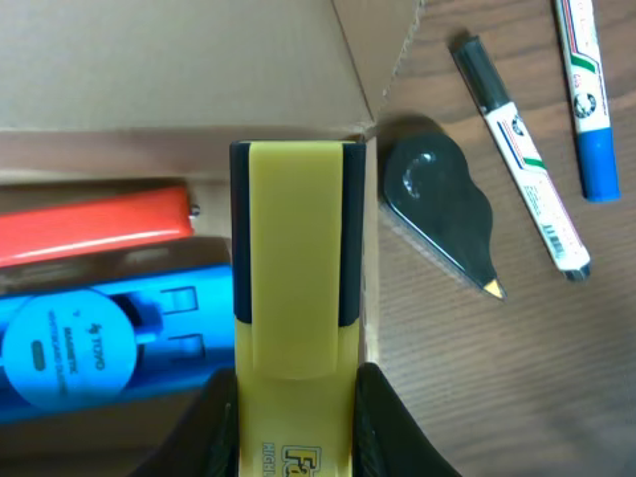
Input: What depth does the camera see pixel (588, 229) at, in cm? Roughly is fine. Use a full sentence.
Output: The range from the camera to pixel (588, 229) is 25cm.
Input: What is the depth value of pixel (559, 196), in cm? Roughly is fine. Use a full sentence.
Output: From the lens, pixel (559, 196) is about 23cm away.
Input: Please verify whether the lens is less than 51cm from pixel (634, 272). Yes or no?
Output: Yes
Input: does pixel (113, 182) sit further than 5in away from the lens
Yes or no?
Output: Yes
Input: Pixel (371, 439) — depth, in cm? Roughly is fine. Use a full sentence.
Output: Seen from the camera, pixel (371, 439) lies at a depth of 7cm.
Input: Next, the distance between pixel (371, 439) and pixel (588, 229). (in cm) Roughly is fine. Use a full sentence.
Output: The real-world distance between pixel (371, 439) and pixel (588, 229) is approximately 24cm.
